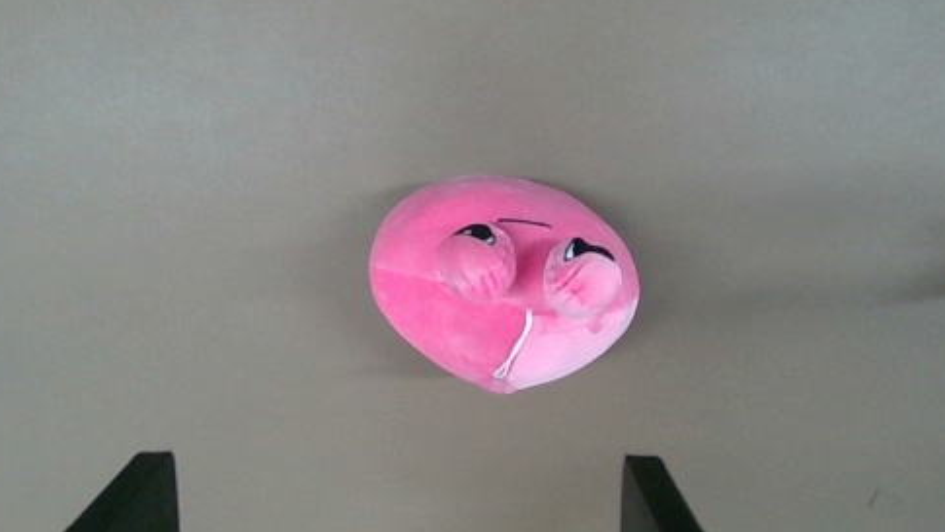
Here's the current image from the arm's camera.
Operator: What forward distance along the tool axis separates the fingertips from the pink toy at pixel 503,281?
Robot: approx. 26.0cm
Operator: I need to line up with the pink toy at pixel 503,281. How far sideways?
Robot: right 4.2cm
